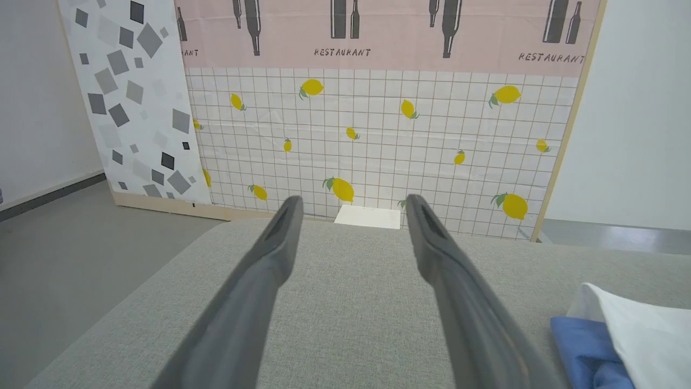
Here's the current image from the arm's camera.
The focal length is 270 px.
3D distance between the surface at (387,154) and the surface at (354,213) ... 24.2 centimetres
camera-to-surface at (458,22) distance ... 73.5 centimetres
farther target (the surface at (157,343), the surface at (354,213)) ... the surface at (354,213)
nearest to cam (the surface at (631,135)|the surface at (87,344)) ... the surface at (87,344)
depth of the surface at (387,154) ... 92.3 centimetres
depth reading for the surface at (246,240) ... 43.5 centimetres
